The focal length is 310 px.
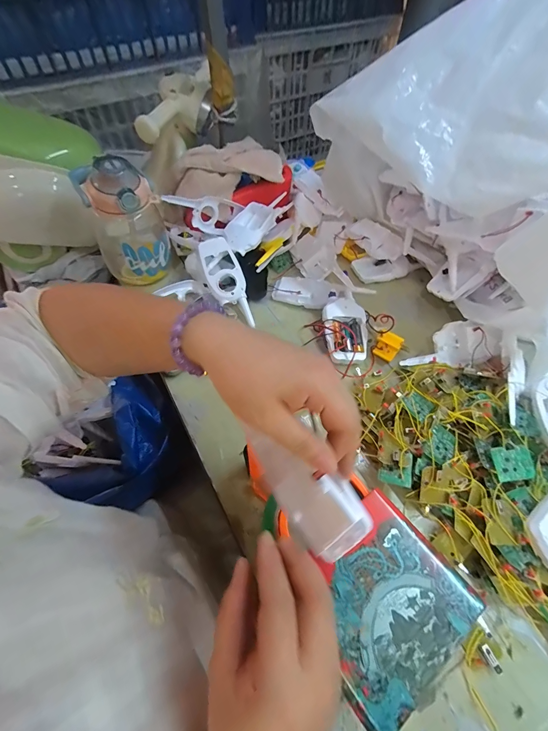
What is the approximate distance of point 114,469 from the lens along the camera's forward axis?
42.2 cm

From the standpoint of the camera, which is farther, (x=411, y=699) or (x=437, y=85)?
(x=437, y=85)

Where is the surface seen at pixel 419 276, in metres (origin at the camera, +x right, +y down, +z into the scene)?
(0.260, -0.158, 0.559)

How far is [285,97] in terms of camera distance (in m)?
1.056

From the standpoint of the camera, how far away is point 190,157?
0.516 m

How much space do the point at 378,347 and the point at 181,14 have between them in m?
0.897

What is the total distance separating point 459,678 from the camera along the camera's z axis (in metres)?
0.274

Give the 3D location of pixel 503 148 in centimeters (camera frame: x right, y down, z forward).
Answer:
(22.0, -20.8, 30.0)

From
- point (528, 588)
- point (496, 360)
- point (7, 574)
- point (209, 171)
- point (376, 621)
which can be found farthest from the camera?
point (209, 171)

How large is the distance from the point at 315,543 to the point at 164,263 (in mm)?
484

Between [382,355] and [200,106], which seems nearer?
[382,355]

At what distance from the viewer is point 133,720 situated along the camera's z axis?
0.617 ft

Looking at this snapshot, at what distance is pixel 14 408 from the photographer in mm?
221

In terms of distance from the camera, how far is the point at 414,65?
350mm

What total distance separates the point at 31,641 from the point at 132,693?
0.074m

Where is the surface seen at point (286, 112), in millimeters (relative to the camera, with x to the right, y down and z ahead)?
(44, -878, 1087)

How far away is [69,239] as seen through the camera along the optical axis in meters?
0.608

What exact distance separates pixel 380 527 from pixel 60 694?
0.744 ft

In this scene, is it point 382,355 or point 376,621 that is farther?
point 382,355

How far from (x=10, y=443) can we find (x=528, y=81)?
21.59 inches

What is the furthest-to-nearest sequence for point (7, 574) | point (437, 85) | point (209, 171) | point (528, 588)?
point (209, 171) > point (437, 85) > point (528, 588) > point (7, 574)

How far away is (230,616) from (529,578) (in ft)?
0.983

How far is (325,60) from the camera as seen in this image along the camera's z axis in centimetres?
101.9
